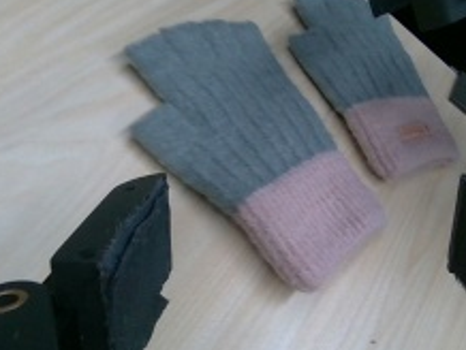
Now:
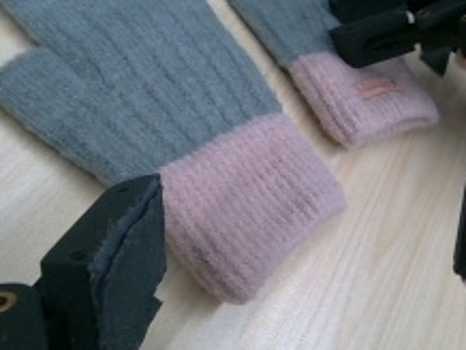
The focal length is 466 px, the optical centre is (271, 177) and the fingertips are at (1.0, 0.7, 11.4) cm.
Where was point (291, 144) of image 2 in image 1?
[344, 175]
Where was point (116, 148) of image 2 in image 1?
[221, 177]
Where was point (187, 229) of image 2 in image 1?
[273, 237]
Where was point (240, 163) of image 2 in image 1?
[307, 189]
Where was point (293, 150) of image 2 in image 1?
[346, 179]
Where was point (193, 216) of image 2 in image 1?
[277, 228]
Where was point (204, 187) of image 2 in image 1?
[283, 207]
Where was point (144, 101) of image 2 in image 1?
[238, 142]
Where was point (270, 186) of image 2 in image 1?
[329, 207]
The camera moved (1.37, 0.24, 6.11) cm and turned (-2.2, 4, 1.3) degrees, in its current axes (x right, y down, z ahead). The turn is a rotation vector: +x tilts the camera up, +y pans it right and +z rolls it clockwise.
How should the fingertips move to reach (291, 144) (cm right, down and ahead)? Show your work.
In image 1: (344, 175)
Lens distortion: small
With the camera's turn undone = (344, 175) rotated by (2.2, -4, -1.3) degrees = (311, 156)
Parallax in x = 311 − 291 = 20 px
Pixels from centre = 311 − 271 = 40 px
Depth = (focal length × move right − pixels from centre × move ahead) / parallax = (466 × 1.37 − 40 × 6.11) / 20 = (638.42 − 244.4) / 20 = 394.02 / 20 = 19.7 cm
Right of the camera = (x − centre x) × depth / focal length = (291 − 271) × 19.7 / 466 = 0.8 cm
Down from the camera = (y − centre y) × depth / focal length = (144 − 177) × 19.7 / 466 = -1.4 cm
Offset = (right, down, depth) − fingertips = (0.8, -1.4, 19.7) − (1.0, 0.7, 11.4) = (-0.2, -2.1, 8.3) cm
Between the fingers? no
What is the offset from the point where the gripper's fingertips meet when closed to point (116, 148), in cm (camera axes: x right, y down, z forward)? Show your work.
In image 1: (221, 177)
Lens distortion: small
With the camera's turn undone = (221, 177) rotated by (2.2, -4, -1.3) degrees = (188, 161)
Parallax in x = 188 − 116 = 72 px
Pixels from centre = 188 − 271 = -83 px
Depth = (focal length × move right − pixels from centre × move ahead) / parallax = (466 × 1.37 − (-83) × 6.11) / 72 = (638.42 − (-507.13)) / 72 = 1145.55 / 72 = 15.9 cm
Right of the camera = (x − centre x) × depth / focal length = (116 − 271) × 15.9 / 466 = -5.3 cm
Down from the camera = (y − centre y) × depth / focal length = (148 − 177) × 15.9 / 466 = -1.0 cm
Offset = (right, down, depth) − fingertips = (-5.3, -1.0, 15.9) − (1.0, 0.7, 11.4) = (-6.3, -1.7, 4.5) cm
Between the fingers? no
